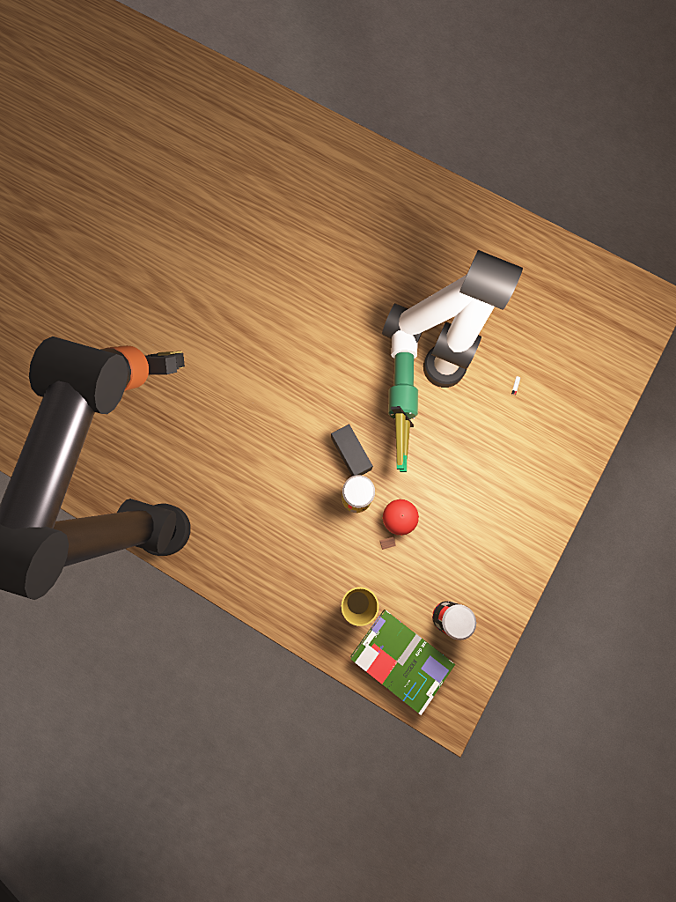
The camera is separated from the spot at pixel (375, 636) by 1.2 metres.
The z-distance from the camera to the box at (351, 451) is 1.2 metres.
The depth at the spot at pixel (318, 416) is 1.3 metres.
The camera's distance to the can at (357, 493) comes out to 1.1 metres.
